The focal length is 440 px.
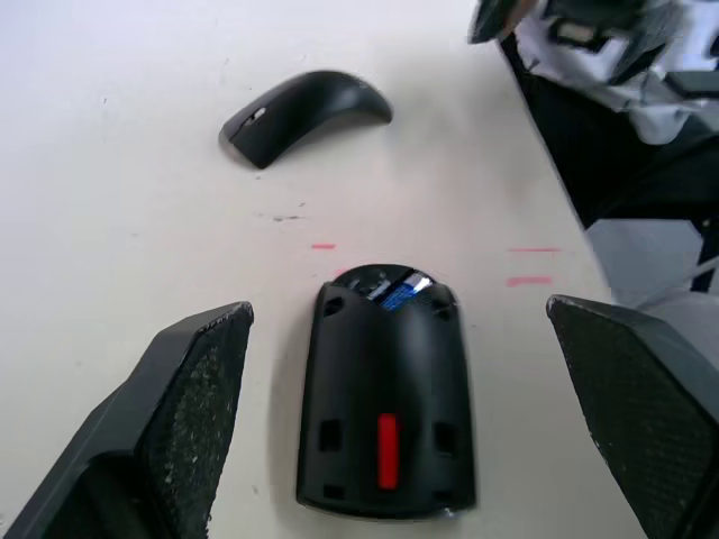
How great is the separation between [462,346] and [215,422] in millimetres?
114

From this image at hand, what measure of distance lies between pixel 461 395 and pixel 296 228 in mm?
126

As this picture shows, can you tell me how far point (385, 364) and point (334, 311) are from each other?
33 millimetres

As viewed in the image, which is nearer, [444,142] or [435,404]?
[435,404]

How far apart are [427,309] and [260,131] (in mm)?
164

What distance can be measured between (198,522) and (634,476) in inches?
2.81

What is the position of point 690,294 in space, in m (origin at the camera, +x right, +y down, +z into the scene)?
(0.256, 0.019, 0.336)

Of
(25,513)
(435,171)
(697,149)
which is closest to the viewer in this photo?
(25,513)

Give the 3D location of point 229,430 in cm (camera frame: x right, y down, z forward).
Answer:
(-2.5, 3.1, 8.5)

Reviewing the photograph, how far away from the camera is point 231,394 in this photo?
88 millimetres

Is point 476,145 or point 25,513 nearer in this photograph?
point 25,513

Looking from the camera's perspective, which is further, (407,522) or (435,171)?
(435,171)

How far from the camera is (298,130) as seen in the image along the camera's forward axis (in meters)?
0.267

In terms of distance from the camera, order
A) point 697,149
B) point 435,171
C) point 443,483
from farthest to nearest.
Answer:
point 697,149 → point 435,171 → point 443,483

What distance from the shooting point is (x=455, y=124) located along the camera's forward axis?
0.977ft

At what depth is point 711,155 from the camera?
0.796 m

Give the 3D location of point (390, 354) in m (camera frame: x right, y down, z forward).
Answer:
(0.011, 0.030, 0.156)

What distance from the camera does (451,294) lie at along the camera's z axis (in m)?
0.183

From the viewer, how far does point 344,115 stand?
306mm

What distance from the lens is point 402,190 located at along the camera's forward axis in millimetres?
255

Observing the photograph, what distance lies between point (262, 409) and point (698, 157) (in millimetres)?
945

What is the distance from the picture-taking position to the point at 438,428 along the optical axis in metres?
0.145

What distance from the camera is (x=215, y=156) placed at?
27.9cm
